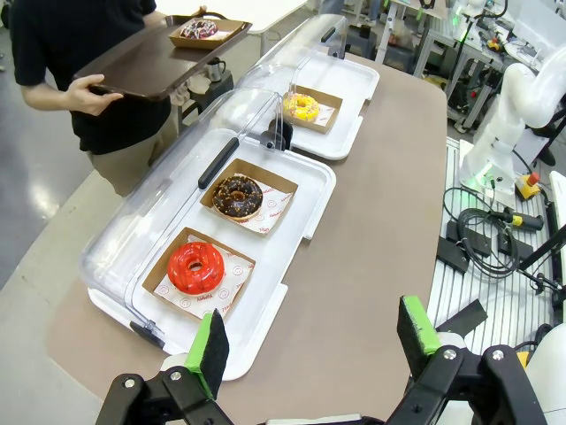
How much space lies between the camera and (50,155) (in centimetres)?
149.9

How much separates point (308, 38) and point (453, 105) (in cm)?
226.4

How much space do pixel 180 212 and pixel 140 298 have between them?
19.2 centimetres

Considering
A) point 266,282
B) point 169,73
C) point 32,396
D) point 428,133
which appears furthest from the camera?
point 32,396

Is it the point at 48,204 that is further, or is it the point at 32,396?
the point at 48,204

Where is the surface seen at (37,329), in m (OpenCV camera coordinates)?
(-1.214, 0.562, 1.189)

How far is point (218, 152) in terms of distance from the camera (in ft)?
1.384

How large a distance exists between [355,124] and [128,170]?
704 millimetres

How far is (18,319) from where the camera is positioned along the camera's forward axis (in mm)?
1191

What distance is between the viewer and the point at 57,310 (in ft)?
1.479

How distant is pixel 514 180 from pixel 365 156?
58.5 centimetres

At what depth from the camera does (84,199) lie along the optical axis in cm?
162.0

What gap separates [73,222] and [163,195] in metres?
1.526

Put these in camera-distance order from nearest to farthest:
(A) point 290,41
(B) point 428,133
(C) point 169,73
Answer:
(C) point 169,73 < (A) point 290,41 < (B) point 428,133

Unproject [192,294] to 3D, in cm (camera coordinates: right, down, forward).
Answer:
(-13.9, 12.1, 47.5)

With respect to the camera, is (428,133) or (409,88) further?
(409,88)

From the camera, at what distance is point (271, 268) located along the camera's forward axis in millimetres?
534

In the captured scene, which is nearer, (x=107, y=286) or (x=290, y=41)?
(x=107, y=286)

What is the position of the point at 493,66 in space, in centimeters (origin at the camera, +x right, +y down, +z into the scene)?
(152.2, -107.3, 175.7)

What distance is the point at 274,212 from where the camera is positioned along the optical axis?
0.599m

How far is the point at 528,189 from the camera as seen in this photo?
2.845ft

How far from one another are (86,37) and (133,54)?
13.5 cm

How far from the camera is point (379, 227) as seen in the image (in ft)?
2.011
